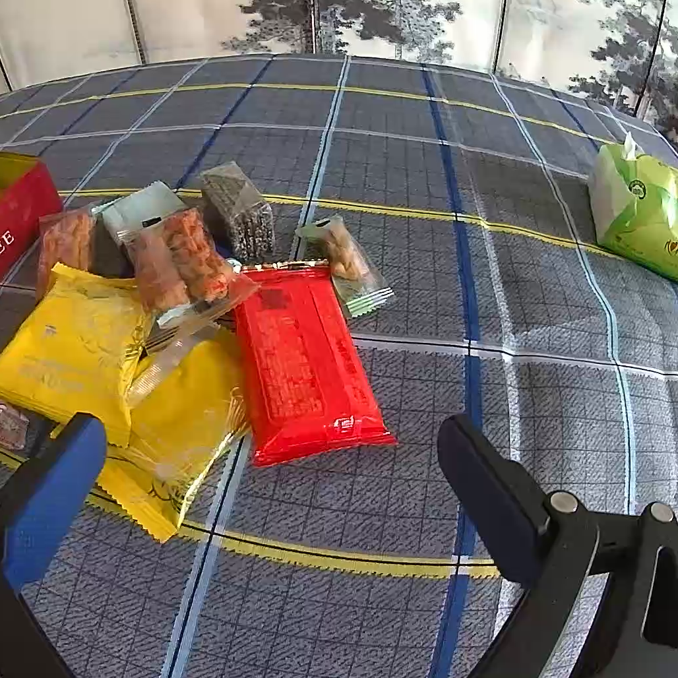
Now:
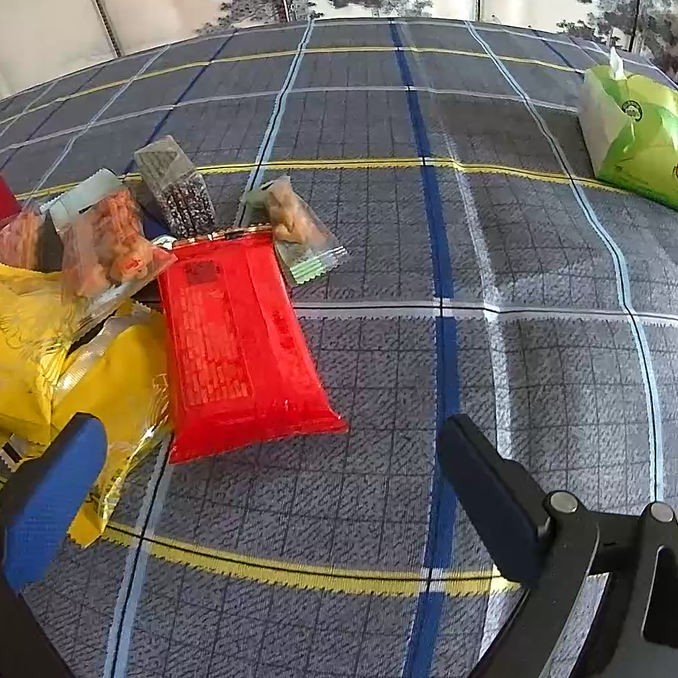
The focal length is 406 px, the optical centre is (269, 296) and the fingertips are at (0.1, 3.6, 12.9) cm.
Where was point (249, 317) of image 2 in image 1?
[317, 343]
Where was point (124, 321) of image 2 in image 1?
[198, 335]
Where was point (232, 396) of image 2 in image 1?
[309, 411]
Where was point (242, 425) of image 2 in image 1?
[313, 436]
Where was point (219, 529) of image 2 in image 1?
[285, 524]
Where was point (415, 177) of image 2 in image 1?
[448, 230]
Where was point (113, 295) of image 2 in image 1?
[183, 309]
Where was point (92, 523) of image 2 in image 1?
[169, 521]
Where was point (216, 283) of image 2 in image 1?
[286, 311]
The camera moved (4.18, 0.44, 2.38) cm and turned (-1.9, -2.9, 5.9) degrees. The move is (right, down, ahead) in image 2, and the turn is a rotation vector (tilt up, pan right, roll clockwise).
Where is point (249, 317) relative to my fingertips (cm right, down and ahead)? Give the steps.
Match in image 1: (317, 343)
Lens distortion: small
With the camera's turn undone = (317, 343) rotated by (1.9, 2.9, -5.9) degrees = (342, 323)
Disparity in x = 342 - 249 = 93 px
Pixels from centre = 342 - 269 = 73 px
Depth = (focal length * move right - pixels from centre * move ahead) / disparity = (406 * 4.18 - 73 * 2.38) / 93 = (1697.08 - 173.74) / 93 = 1523.34 / 93 = 16.4 cm
Right of the camera = (x - centre x) * depth / focal length = (249 - 269) * 16.4 / 406 = -0.8 cm
Down from the camera = (y - centre y) * depth / focal length = (317 - 296) * 16.4 / 406 = 0.8 cm
Offset = (right, down, depth) - fingertips = (-0.8, 0.8, 16.4) - (0.1, 3.6, 12.9) = (-0.9, -2.8, 3.5) cm
Between the fingers? no
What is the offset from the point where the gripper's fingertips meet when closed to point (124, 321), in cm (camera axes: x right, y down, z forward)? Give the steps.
Match in image 1: (198, 335)
Lens distortion: small
With the camera's turn undone = (198, 335) rotated by (1.9, 2.9, -5.9) degrees = (223, 327)
Disparity in x = 223 - 124 = 99 px
Pixels from centre = 223 - 269 = -46 px
Depth = (focal length * move right - pixels from centre * move ahead) / disparity = (406 * 4.18 - (-46) * 2.38) / 99 = (1697.08 - (-109.48)) / 99 = 1806.56 / 99 = 18.2 cm
Right of the camera: about -6.9 cm
Down from the camera: about 1.2 cm
Offset = (right, down, depth) - fingertips = (-6.9, 1.2, 18.2) - (0.1, 3.6, 12.9) = (-7.0, -2.4, 5.3) cm
Between the fingers? no
